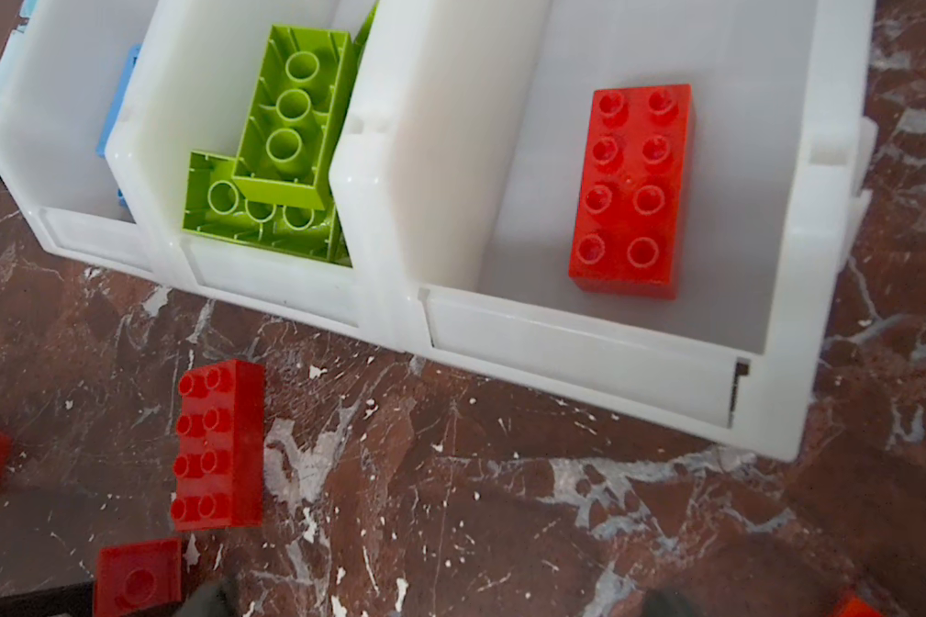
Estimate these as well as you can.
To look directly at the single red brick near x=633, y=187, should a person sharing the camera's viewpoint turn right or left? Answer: right
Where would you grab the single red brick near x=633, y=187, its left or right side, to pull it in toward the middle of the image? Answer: left
